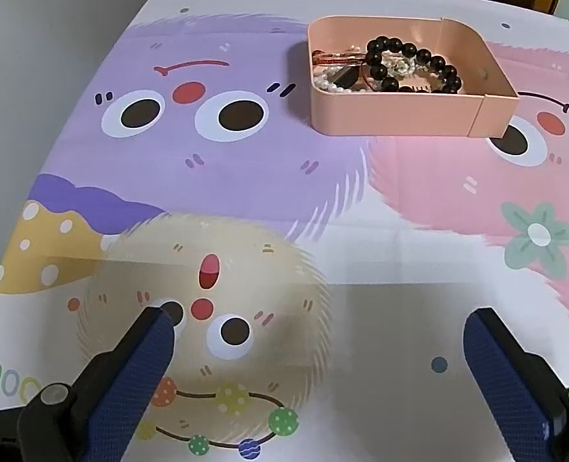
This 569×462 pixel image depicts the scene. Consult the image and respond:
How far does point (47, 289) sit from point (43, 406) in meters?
0.230

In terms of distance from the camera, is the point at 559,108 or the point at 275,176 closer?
the point at 275,176

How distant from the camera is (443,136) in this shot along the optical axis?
0.322 meters

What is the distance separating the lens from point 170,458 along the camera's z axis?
0.663 ft

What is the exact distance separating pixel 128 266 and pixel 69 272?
51 mm

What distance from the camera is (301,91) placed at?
0.359 m

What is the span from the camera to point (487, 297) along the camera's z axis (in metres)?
0.244

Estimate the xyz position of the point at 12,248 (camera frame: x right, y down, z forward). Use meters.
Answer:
(-0.230, 0.019, 0.282)

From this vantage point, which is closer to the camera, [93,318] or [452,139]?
[93,318]

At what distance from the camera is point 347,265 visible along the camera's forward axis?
0.264m

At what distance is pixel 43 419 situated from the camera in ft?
0.219

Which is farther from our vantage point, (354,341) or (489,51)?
(489,51)

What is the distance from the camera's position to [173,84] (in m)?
0.376

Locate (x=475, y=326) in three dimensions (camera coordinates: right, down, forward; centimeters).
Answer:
(5.4, 2.8, 10.2)

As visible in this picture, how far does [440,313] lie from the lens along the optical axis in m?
0.242

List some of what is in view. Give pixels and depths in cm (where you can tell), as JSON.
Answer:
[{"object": "black bead bracelet", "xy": [410, 51]}, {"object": "pink tray", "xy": [402, 117], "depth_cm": 30.4}, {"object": "cartoon-monster cloth", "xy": [251, 180], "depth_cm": 30.5}]

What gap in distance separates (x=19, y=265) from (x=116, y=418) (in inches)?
10.30

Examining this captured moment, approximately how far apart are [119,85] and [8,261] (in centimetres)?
21.7
